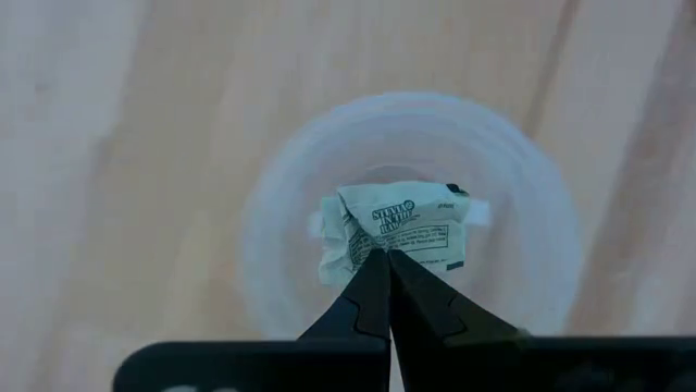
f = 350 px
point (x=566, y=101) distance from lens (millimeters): 164
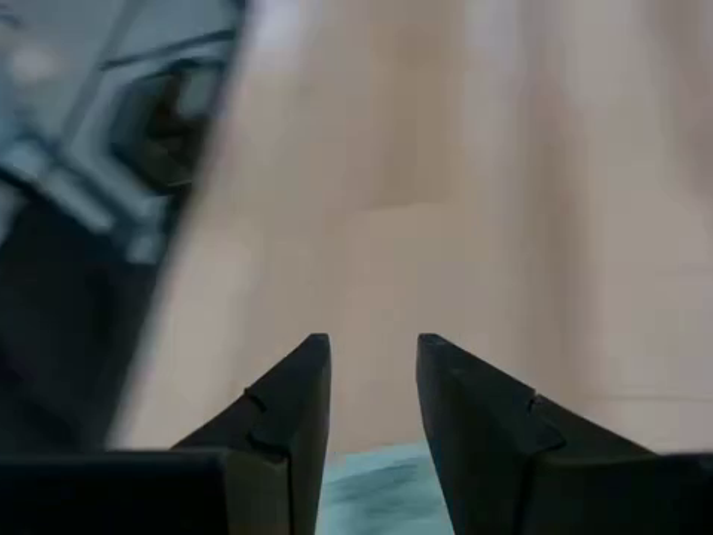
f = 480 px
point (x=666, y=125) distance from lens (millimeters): 185
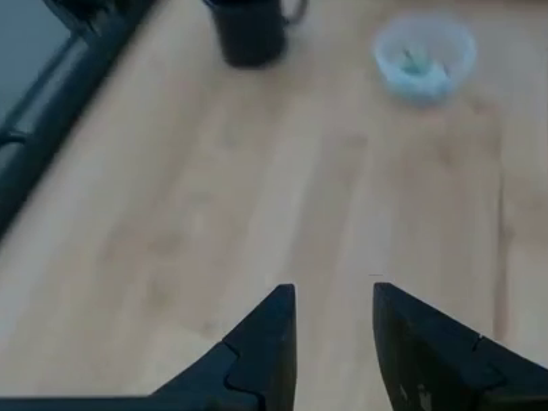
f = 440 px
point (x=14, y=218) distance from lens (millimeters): 484
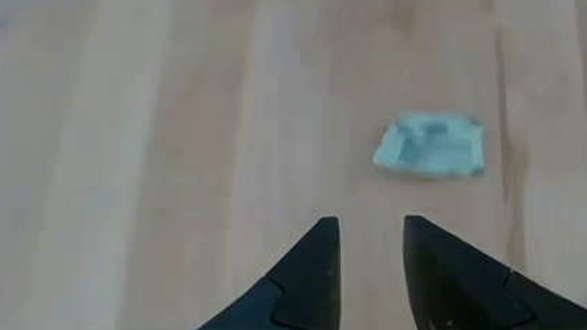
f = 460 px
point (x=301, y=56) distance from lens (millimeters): 253
